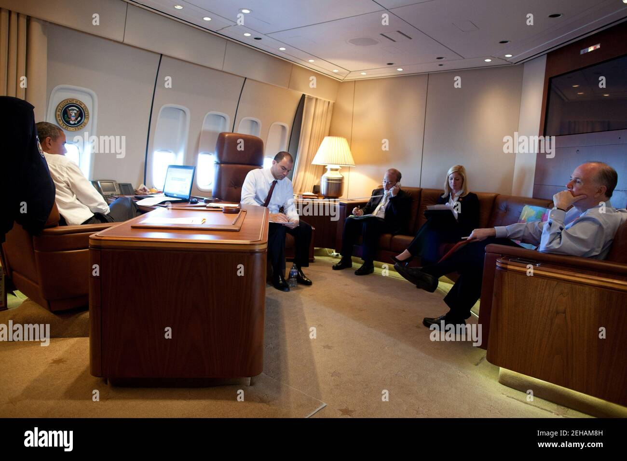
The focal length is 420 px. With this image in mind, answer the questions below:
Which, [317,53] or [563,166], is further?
[317,53]

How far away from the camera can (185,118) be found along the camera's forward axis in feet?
17.6

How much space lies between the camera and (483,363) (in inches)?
112

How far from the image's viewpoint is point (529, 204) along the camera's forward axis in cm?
445

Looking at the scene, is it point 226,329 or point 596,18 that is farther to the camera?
point 596,18

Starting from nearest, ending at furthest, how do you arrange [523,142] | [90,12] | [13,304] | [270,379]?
[270,379], [13,304], [90,12], [523,142]

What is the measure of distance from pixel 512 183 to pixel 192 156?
4174 mm

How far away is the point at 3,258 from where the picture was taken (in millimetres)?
3248

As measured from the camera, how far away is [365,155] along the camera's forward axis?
22.5ft

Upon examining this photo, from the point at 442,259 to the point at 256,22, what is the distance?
3.11 m

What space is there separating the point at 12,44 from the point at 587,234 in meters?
4.51

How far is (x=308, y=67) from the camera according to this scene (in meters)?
6.31

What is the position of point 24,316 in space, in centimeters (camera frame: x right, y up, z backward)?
(-202, -60, -297)

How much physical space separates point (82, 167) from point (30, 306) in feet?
6.14

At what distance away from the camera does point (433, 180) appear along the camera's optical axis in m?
6.11

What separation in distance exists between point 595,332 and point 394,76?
514 cm

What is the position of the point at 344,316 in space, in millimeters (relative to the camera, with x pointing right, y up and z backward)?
(260, -728, -3598)

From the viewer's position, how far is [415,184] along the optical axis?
20.7ft

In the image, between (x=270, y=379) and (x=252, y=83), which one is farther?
(x=252, y=83)

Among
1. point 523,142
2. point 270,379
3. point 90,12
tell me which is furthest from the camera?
point 523,142

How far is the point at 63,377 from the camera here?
7.41ft

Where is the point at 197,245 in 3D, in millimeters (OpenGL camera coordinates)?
(-555, -73, -2035)

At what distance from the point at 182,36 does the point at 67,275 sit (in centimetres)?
317
